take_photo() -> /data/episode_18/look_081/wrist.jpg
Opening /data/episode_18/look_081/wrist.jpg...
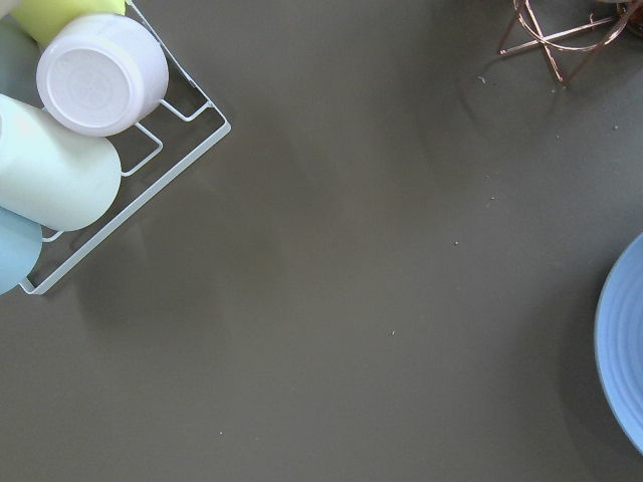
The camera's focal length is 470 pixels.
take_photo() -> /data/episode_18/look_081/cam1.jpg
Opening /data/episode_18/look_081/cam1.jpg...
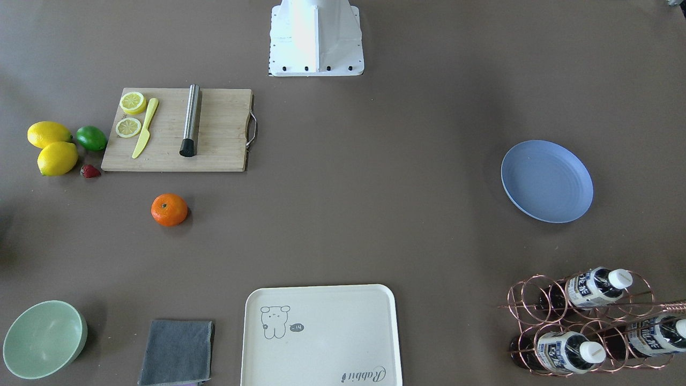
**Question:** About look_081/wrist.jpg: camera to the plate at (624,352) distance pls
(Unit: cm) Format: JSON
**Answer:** {"estimate_cm": 35.8}

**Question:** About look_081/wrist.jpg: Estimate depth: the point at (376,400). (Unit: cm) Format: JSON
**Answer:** {"estimate_cm": 37.7}

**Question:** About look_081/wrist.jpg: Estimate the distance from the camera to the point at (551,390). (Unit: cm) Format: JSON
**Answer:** {"estimate_cm": 36.8}

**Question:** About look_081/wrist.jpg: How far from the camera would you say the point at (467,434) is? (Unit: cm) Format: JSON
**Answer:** {"estimate_cm": 36.8}

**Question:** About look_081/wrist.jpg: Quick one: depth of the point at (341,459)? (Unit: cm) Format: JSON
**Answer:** {"estimate_cm": 37.2}

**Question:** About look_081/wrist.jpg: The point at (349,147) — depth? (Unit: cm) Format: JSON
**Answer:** {"estimate_cm": 40.8}

